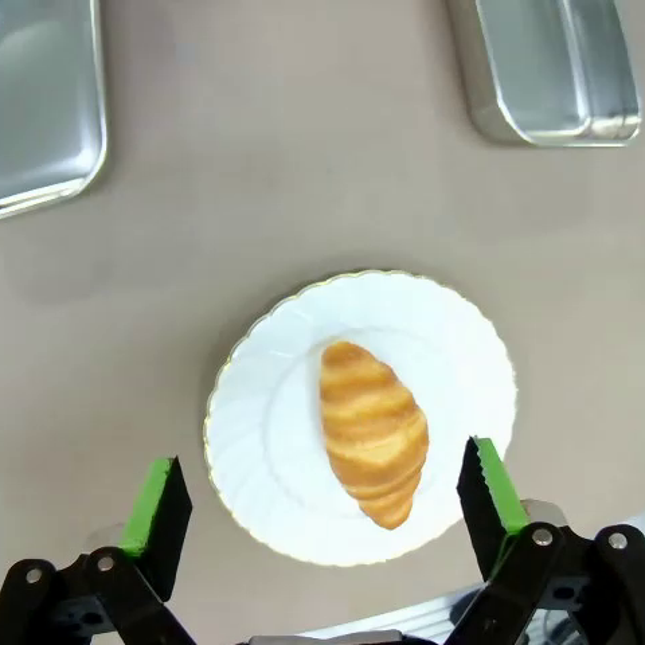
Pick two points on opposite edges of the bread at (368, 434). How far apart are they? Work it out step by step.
Physical size ≈ 6.6 cm
Edge pixels: (325, 439), (426, 428)
Apparent size = √((426 − 325)² + (439 − 428)²) = 102 px
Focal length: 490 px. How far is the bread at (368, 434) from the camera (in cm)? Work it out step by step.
Distance = focal length × physical size / apparent size = 490 × 6.6 / 102 = 31.7 cm
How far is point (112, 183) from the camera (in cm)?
28.0
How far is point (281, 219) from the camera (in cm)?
29.8
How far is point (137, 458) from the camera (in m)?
0.32
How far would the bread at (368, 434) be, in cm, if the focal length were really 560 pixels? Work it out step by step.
Distance = focal length × physical size / apparent size = 560 × 6.6 / 102 = 36.2 cm
